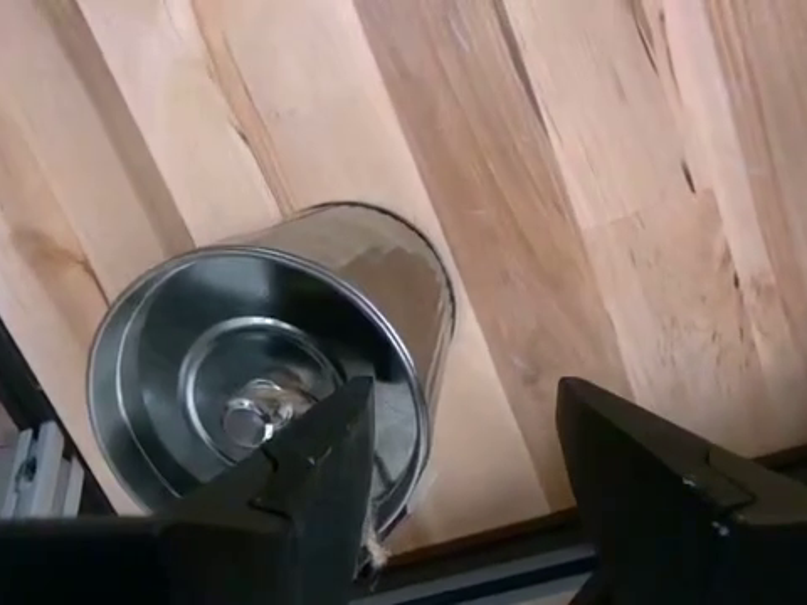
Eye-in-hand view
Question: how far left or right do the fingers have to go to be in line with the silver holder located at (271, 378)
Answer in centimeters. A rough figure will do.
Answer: 4 to the left

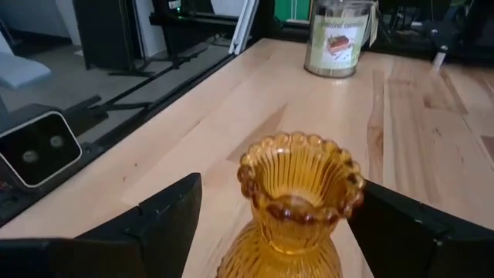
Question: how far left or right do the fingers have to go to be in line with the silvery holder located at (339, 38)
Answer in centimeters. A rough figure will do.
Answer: 10 to the right

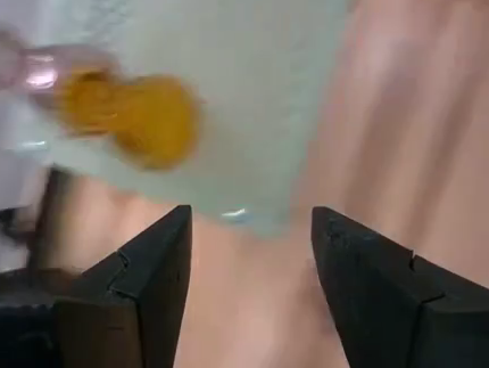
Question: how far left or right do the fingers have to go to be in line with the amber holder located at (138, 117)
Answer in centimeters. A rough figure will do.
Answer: 6 to the left

